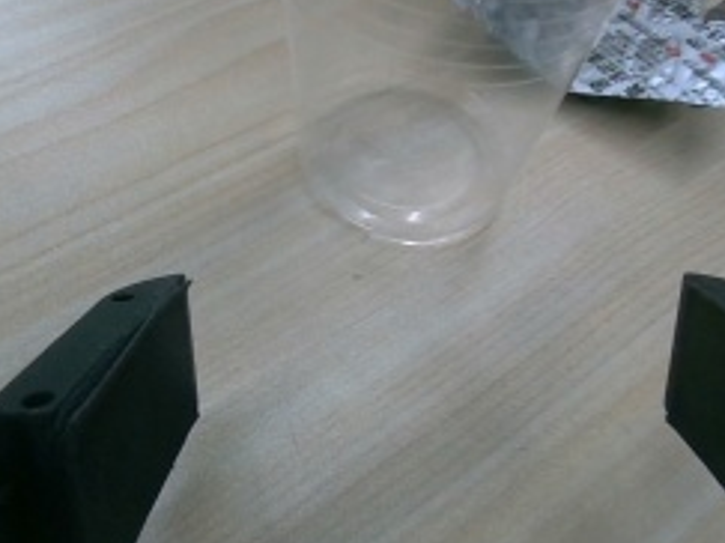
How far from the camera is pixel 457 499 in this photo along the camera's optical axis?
0.117m

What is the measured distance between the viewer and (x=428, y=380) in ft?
0.420

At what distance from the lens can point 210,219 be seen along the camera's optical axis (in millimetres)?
142

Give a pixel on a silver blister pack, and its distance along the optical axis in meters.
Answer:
(663, 52), 0.164 meters

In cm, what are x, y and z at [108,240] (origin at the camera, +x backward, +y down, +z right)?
(-13.8, -0.7, -5.3)

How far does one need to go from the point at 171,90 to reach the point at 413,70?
8.0cm

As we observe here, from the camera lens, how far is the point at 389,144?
0.121 metres

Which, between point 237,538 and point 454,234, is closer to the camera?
point 237,538

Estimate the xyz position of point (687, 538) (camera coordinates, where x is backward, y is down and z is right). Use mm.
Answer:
(-116, 49, 60)

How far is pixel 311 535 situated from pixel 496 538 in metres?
0.033

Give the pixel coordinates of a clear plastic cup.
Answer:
[431,90]

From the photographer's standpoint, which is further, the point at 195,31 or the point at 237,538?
the point at 195,31

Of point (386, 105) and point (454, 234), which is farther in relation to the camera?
point (454, 234)

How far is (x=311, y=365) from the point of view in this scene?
12.7 centimetres

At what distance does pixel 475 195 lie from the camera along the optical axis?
13.4 centimetres

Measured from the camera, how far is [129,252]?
137mm

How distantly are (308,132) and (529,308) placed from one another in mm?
59

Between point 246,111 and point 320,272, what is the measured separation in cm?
4.9

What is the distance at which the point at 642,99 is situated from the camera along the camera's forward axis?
0.173 metres
